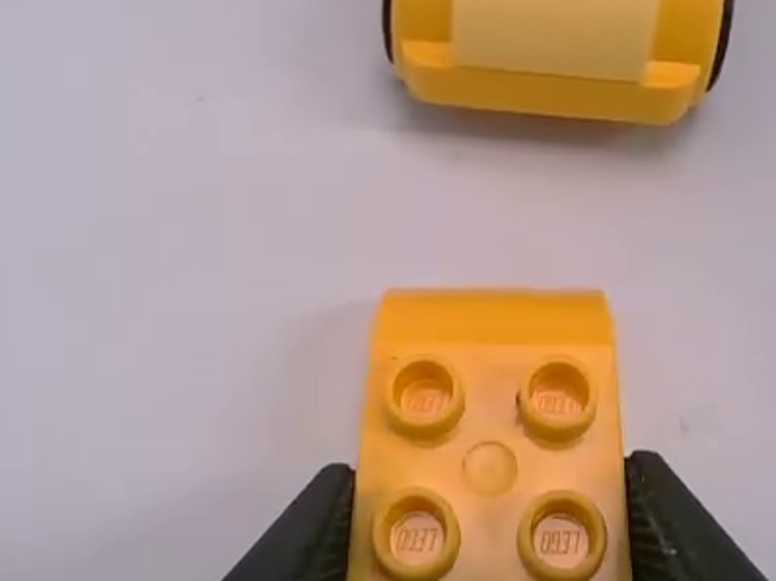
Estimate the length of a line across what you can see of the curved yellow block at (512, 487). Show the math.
Real size ≈ 3.0 cm
Edge pixels: (356, 487), (623, 487)
Apparent size = 623 - 356 = 267 px
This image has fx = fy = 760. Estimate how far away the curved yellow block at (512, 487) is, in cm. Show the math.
Distance = focal length × real size / apparent size = 760 × 3.0 / 267 = 8.5 cm
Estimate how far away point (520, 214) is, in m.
0.135
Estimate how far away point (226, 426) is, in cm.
11.4
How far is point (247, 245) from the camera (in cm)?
13.1
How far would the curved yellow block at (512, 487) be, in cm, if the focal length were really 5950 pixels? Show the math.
Distance = focal length × real size / apparent size = 5950 × 3.0 / 267 = 66.9 cm
